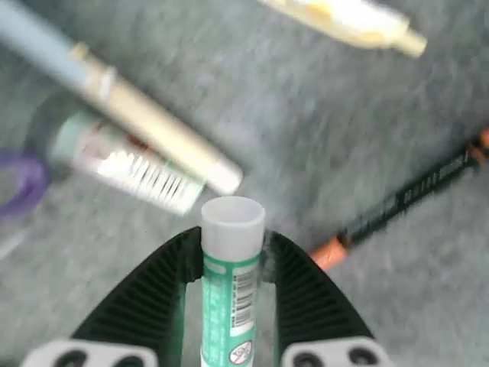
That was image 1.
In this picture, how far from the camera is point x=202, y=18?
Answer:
approximately 5 inches
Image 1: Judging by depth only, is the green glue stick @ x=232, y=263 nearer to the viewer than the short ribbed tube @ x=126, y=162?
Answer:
yes
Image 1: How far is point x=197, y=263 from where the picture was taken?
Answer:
approximately 5 inches
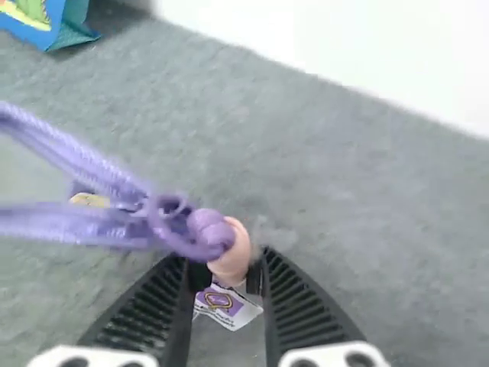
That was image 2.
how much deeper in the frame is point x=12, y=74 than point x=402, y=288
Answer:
approximately 6 inches
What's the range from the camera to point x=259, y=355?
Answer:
approximately 10 inches
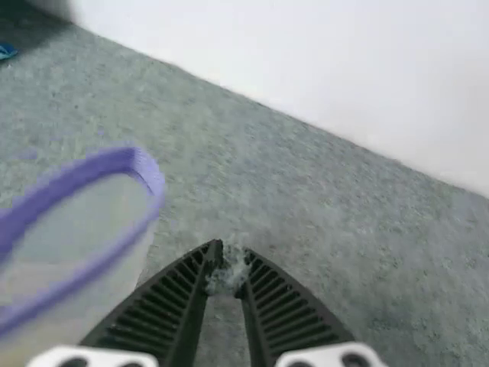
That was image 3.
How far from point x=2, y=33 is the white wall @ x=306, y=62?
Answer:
approximately 17 inches
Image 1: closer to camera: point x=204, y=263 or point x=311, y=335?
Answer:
point x=311, y=335
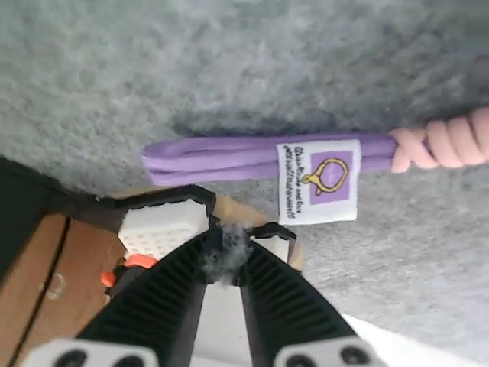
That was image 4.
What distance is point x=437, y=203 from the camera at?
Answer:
approximately 6 inches
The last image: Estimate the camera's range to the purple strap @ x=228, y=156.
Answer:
approximately 5 inches
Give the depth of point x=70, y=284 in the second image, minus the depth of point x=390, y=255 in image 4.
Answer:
3 inches
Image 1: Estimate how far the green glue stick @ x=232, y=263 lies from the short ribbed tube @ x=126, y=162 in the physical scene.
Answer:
approximately 3 inches
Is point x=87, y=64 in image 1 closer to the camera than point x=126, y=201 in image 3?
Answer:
yes
